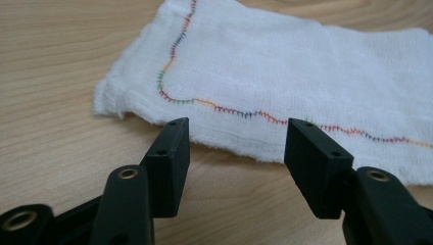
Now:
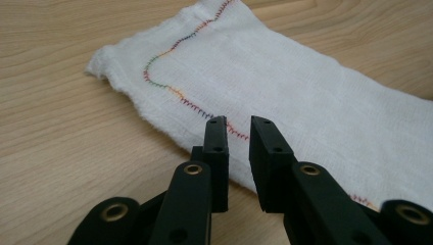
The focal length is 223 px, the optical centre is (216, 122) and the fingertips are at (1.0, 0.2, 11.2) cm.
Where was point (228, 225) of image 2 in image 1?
[285, 215]
